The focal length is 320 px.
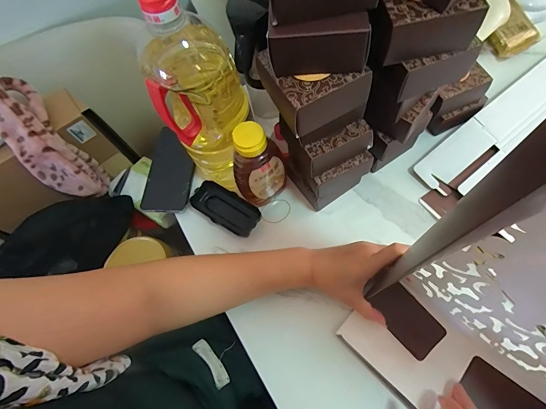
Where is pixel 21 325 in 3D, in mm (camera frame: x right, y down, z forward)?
(-182, 88, 249)

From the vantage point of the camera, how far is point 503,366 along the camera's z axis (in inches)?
14.92

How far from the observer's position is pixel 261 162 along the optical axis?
41.4 centimetres

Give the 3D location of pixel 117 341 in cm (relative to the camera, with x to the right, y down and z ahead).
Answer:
(-15.5, 13.8, 33.6)

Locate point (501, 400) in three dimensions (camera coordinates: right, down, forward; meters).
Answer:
(0.295, 0.253, 0.396)

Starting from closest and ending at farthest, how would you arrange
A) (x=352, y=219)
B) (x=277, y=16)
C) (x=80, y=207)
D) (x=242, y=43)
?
(x=277, y=16), (x=242, y=43), (x=352, y=219), (x=80, y=207)

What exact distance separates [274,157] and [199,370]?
0.973 ft

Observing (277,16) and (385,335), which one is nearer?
(277,16)

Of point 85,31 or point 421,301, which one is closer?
point 421,301

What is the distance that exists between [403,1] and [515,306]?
0.306 metres

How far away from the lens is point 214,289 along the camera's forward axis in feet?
1.252

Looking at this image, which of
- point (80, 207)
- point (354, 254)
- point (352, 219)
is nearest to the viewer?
point (354, 254)

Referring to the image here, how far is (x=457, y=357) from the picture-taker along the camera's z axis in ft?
1.295

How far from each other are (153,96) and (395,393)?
0.452 m

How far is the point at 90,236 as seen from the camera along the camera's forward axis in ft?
2.071

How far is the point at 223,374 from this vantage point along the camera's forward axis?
43.3 cm

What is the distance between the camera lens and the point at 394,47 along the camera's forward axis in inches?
11.36

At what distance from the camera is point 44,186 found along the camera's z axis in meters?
0.595

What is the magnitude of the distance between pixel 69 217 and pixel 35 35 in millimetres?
336

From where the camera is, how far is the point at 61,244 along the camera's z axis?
0.611 meters

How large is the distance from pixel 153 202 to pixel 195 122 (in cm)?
16.5

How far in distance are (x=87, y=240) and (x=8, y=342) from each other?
1.423 feet

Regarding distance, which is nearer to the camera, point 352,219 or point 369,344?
point 369,344
